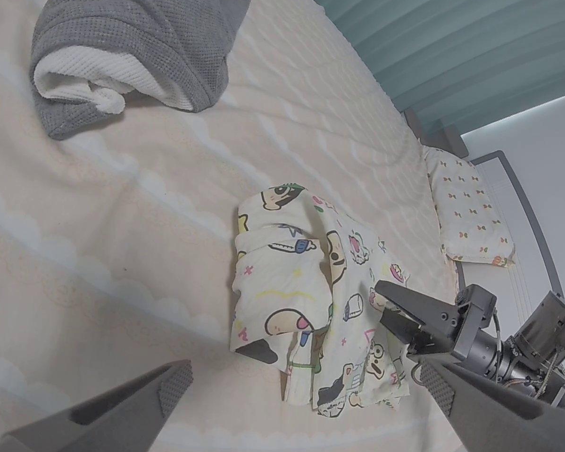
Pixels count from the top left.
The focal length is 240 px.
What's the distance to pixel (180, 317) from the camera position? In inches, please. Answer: 6.2 in.
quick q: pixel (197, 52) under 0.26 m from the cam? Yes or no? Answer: Yes.
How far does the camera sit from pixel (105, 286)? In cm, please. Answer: 13.1 cm.
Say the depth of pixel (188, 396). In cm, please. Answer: 13.8 cm.
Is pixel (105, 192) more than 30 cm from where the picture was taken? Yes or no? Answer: No.
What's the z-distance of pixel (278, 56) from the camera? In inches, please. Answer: 15.3 in.
